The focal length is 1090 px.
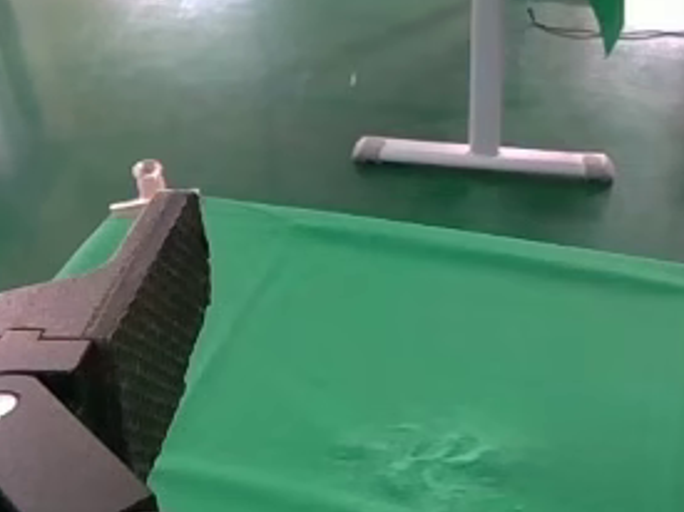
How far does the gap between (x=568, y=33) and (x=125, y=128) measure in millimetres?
1119

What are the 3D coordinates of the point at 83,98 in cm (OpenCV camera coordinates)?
(-59.3, -37.3, 260.6)

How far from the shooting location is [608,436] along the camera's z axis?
74.3cm

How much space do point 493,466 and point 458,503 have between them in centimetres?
3.9

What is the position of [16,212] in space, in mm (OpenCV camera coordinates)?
(-637, -91, 2254)

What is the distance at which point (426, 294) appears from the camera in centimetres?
86.2

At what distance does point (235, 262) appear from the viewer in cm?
90.3

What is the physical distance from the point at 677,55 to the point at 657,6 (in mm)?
292

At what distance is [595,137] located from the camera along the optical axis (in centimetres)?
232.6

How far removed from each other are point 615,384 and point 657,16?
2.25 m

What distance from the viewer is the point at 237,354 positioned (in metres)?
0.82

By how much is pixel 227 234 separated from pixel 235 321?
109 mm

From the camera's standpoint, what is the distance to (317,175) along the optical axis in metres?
2.31

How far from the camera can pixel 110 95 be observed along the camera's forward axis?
261.6 centimetres

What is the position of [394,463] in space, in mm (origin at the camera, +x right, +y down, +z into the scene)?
(37, 137, 734)

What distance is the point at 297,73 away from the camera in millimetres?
2678

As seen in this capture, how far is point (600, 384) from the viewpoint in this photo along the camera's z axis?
78.1cm

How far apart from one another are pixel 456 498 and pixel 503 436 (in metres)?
0.06
